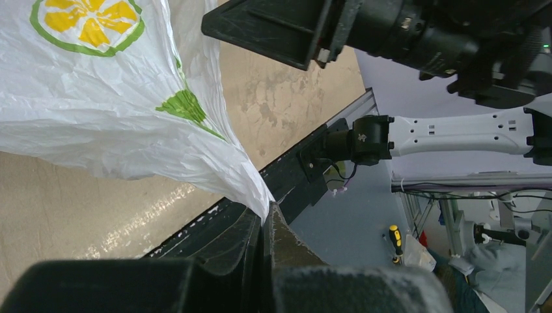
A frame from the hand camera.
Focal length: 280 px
Query: Give the depth of the spot at (207, 30) relative to the camera. (Unit: centimeters) Roughly is fine.
Result: 22 cm
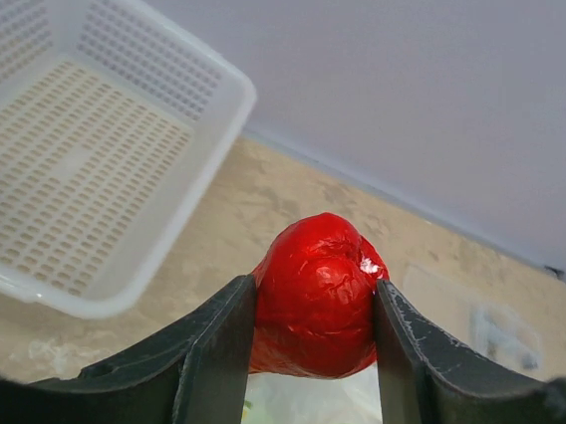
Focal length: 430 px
Query: Give the depth of the spot at (515, 16) relative to the camera. (Unit: centimeters) Roughly is fine.
Result: 46 cm
